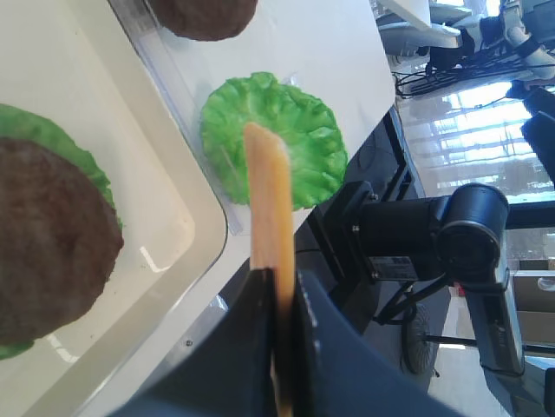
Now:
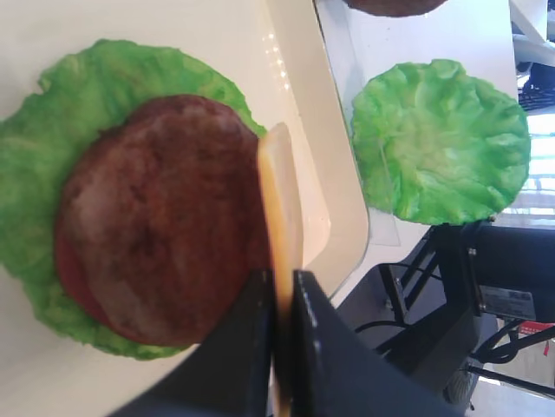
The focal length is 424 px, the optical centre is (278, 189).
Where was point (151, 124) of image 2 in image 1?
out of view
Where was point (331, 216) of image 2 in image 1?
[194, 218]
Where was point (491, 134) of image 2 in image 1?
[311, 129]
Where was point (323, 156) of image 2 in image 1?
[173, 167]
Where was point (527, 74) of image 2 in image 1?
[427, 57]
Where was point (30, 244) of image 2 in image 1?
out of view
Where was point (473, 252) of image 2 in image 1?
[357, 228]
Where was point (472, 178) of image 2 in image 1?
[308, 167]
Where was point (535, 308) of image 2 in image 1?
[415, 270]
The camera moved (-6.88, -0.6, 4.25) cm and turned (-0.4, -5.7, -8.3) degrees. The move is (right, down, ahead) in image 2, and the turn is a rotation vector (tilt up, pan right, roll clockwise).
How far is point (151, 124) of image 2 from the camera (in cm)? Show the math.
In image 1: out of view, so can't triangulate
Depth ≈ 14.2 cm
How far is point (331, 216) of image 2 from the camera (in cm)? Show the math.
In image 1: (194, 218)
Lens distortion: small
With the camera's turn undone = (194, 218) rotated by (0.4, 5.7, 8.3) degrees = (234, 205)
Shift in x = 234 − 331 = -97 px
Pixels from centre = 234 − 278 = -44 px
Depth = (focal length × move right − pixels from centre × move ahead) / shift = (424 × (-6.88) − (-44) × 4.25) / (-97) = (-2917.12 − (-187)) / (-97) = -2730.12 / (-97) = 28.1 cm
